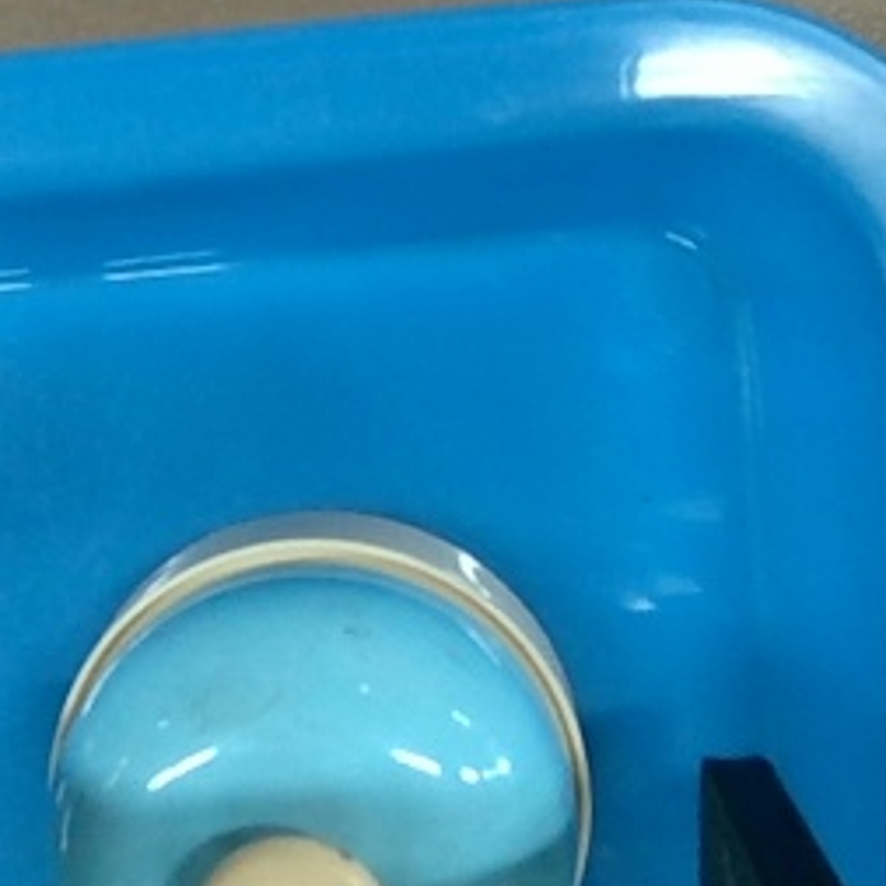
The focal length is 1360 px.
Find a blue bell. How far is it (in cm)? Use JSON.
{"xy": [316, 810], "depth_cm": 13.3}
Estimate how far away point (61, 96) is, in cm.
13.6
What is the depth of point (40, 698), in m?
0.172
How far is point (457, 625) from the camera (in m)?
0.147
